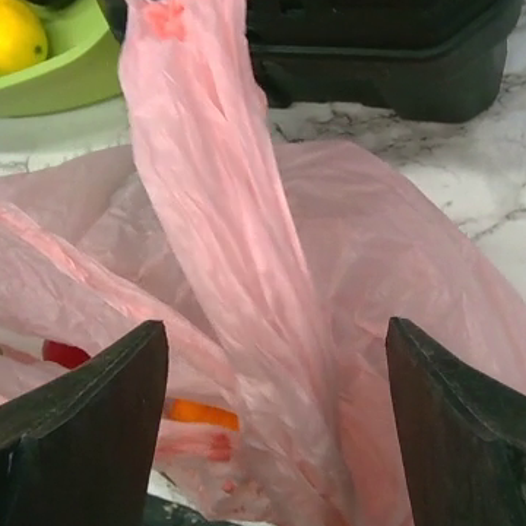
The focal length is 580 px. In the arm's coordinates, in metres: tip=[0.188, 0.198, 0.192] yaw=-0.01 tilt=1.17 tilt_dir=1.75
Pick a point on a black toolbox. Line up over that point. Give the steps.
Black toolbox: pixel (385, 6)
Where the gripper would land: (275, 334)
Error right in the image ≈ 0.023 m
Error up in the image ≈ 0.127 m
Image right, in the arm's axes = (cos(yaw), sin(yaw)) = (cos(-0.01), sin(-0.01)) = (1.000, -0.010)
Image up, in the arm's axes = (-sin(yaw), cos(yaw)) = (0.010, 1.000)
Move = error right · image right + error up · image up = 0.023 · (1.000, -0.010) + 0.127 · (0.010, 1.000) = (0.024, 0.127) m
Target = tip + move = (0.188, 0.198) + (0.024, 0.127) = (0.212, 0.325) m
Length of the move = √(0.024² + 0.127²) = 0.129 m
Already lined up (within 0.02 m)? 0.129 ≥ 0.02, so no
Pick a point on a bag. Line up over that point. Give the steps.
Bag: pixel (276, 256)
Where the gripper would land: (275, 334)
Error right in the image ≈ 0.004 m
Error up in the image ≈ 0.019 m
Image right, in the arm's axes = (cos(yaw), sin(yaw)) = (cos(-0.01), sin(-0.01)) = (1.000, -0.010)
Image up, in the arm's axes = (-sin(yaw), cos(yaw)) = (0.010, 1.000)
Move = error right · image right + error up · image up = 0.004 · (1.000, -0.010) + 0.019 · (0.010, 1.000) = (0.004, 0.019) m
Target = tip + move = (0.188, 0.198) + (0.004, 0.019) = (0.192, 0.217) m
Length of the move = √(0.004² + 0.019²) = 0.019 m
Already lined up (within 0.02 m)? 0.019 < 0.02, so yes
